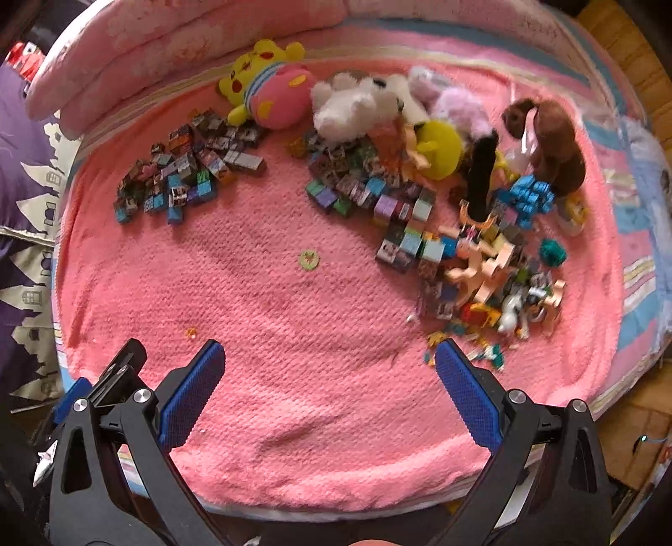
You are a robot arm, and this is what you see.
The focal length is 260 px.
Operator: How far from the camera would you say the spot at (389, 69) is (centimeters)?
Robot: approximately 34.0cm
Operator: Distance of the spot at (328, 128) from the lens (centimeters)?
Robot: approximately 26.0cm
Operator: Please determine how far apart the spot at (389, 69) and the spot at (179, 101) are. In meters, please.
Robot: approximately 0.391m
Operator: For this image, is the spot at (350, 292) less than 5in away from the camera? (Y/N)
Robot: N
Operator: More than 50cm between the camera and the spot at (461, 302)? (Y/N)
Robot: N
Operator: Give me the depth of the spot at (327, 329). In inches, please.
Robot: approximately 11.8in
